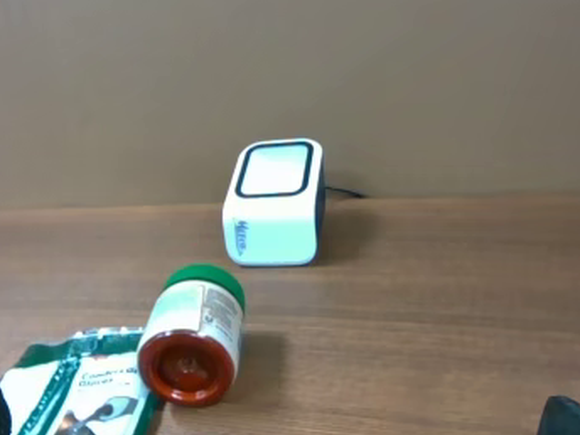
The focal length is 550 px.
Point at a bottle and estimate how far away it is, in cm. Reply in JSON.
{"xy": [189, 343], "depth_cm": 33.8}
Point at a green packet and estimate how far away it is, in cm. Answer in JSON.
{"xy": [81, 402], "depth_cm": 36.0}
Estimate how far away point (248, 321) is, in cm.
44.6
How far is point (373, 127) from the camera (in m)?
0.594
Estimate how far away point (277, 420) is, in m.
0.343
